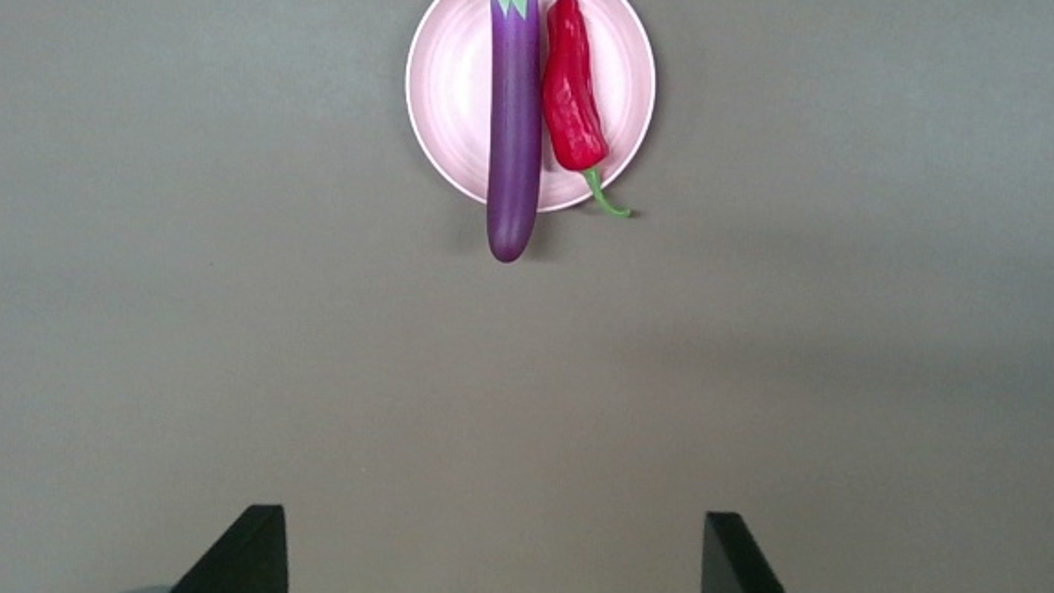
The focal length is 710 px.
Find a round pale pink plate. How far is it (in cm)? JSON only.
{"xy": [447, 79], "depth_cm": 58.3}
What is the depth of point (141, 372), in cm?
65.4
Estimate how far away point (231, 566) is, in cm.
12.4
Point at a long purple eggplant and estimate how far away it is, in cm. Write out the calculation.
Pixel: (516, 107)
Opposite edges: (493, 91), (540, 92)
Size in the image = √((540 − 493)² + (92 − 91)²) = 47 px
Actual size ≈ 3.6 cm
Depth = focal length × actual size / size in the image = 710 × 3.6 / 47 = 54.4 cm
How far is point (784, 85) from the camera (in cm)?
57.3
